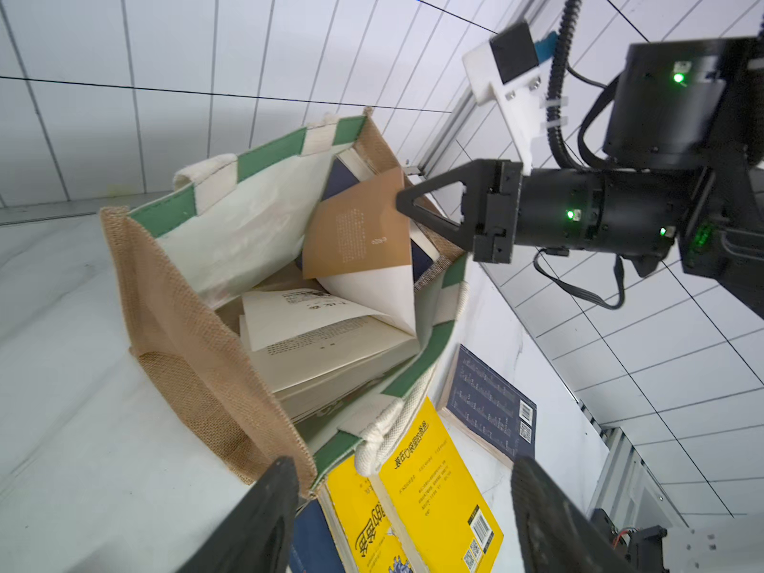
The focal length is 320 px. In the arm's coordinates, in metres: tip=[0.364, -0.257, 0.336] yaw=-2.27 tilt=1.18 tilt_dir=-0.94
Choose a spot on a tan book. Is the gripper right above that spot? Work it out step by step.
Tan book: pixel (354, 228)
Spot straight below the gripper: (241, 525)
Error right in the image ~ 0.019 m
Error up in the image ~ 0.218 m
Image right, in the arm's axes = (cos(yaw), sin(yaw)) = (cos(-2.27), sin(-2.27)) = (-0.644, -0.765)
Image up, in the arm's axes = (-sin(yaw), cos(yaw)) = (0.765, -0.644)
Move = error right * image right + error up * image up = 0.019 * (-0.644, -0.765) + 0.218 * (0.765, -0.644) = (0.155, -0.155) m
New position = tip + move = (0.364, -0.257) + (0.155, -0.155) = (0.519, -0.412) m
Distance to move = sqrt(0.155**2 + (-0.155)**2) = 0.219 m
Lined up (within 0.02 m)? 0.219 >= 0.02, so no
